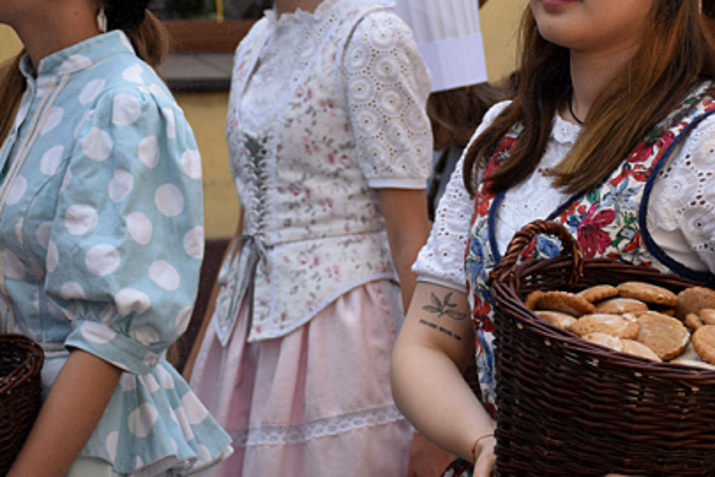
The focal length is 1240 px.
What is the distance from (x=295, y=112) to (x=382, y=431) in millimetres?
798

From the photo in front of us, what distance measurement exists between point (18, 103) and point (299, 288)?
938mm

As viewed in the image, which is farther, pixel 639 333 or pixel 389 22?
pixel 389 22

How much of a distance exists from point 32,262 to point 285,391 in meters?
1.03

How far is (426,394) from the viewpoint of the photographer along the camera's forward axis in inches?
68.4

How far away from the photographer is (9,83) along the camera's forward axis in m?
2.28

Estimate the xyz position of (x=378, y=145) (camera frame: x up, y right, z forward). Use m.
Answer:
(0.22, 0.05, 2.91)

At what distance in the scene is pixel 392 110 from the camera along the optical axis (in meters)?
2.93

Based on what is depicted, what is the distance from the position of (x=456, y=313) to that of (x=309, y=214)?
1.21 m

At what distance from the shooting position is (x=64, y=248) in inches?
76.6

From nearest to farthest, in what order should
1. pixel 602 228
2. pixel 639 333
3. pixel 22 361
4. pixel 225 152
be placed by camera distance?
pixel 639 333 < pixel 602 228 < pixel 22 361 < pixel 225 152

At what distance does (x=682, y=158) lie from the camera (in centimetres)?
161

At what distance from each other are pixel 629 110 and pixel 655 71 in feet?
0.25

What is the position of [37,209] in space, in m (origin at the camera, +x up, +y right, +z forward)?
(0.05, -0.51, 2.01)

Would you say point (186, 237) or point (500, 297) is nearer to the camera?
point (500, 297)

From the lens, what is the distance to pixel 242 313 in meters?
3.08

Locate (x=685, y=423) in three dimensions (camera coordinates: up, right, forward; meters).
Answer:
(-0.19, 0.34, 1.29)

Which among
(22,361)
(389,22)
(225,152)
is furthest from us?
(225,152)

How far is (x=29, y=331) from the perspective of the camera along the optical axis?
2065mm

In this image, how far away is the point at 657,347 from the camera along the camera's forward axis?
134cm

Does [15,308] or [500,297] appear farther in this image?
[15,308]

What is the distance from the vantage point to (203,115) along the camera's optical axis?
545 cm

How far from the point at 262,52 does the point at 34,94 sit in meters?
1.12
